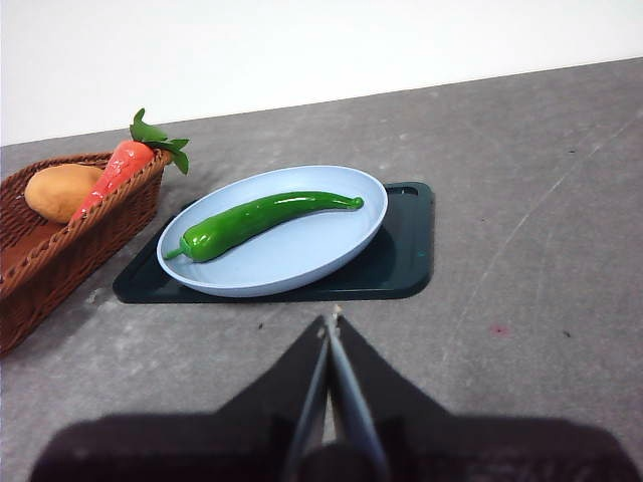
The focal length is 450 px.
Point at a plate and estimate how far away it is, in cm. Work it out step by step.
Location: (302, 250)
Edges: (160, 266), (387, 198)
Size in the image = √((387 − 160)² + (266 − 198)²) = 237 px
True size ≈ 19.1 cm
Depth = focal length × true size ÷ size in the image = 450 × 19.1 ÷ 237 = 36.3 cm
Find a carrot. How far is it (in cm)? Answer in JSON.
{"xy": [133, 155], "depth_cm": 47.0}
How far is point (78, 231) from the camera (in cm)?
37.2
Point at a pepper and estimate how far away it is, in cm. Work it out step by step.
Location: (204, 241)
Edges: (168, 252), (336, 193)
Size in the image = √((336 − 168)² + (252 − 193)²) = 178 px
True size ≈ 15.6 cm
Depth = focal length × true size ÷ size in the image = 450 × 15.6 ÷ 178 = 39.4 cm
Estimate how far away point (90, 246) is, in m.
0.405
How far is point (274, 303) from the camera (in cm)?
34.1
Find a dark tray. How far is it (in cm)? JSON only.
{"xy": [394, 268], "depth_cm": 34.0}
